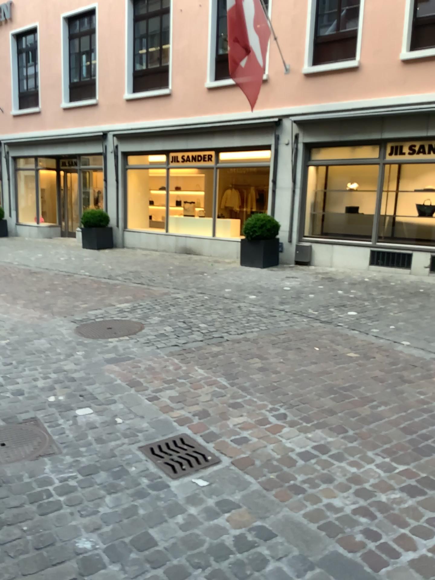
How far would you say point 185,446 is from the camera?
2.69 meters

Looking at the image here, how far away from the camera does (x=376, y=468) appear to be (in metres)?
2.46

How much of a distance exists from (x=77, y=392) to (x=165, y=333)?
5.40 ft

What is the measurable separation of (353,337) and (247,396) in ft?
6.29

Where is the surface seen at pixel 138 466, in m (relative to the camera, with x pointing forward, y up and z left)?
(2.46, -0.94, 0.40)

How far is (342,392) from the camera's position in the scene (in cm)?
346

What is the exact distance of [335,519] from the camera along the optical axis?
81.3 inches

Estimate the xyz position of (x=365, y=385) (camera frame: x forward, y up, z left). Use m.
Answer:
(3.60, -0.76, -1.11)

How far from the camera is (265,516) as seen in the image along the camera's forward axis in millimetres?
2078

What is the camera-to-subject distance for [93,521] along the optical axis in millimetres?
2023

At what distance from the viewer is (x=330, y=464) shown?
250 centimetres

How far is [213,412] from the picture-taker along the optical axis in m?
3.14

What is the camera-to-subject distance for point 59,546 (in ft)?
6.13

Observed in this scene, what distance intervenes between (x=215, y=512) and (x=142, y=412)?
3.76 feet

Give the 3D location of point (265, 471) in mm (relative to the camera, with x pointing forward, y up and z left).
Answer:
(2434, -950, -246)

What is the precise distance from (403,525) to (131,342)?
3.13 metres
